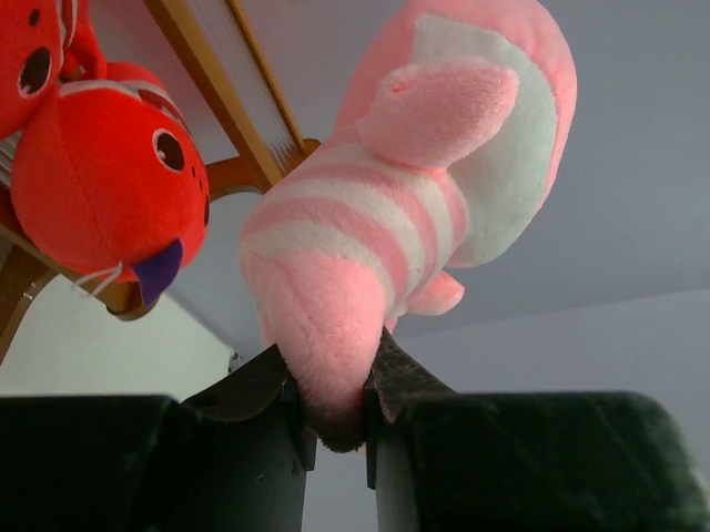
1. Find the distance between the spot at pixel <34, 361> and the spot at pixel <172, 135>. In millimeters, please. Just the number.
311
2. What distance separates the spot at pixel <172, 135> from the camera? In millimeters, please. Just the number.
227
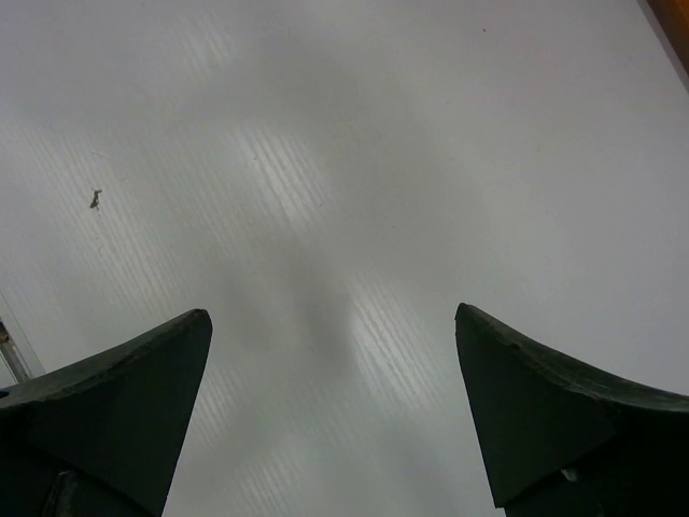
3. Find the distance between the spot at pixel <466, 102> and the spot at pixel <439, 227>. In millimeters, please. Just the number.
90
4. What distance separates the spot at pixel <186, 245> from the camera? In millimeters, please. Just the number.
261
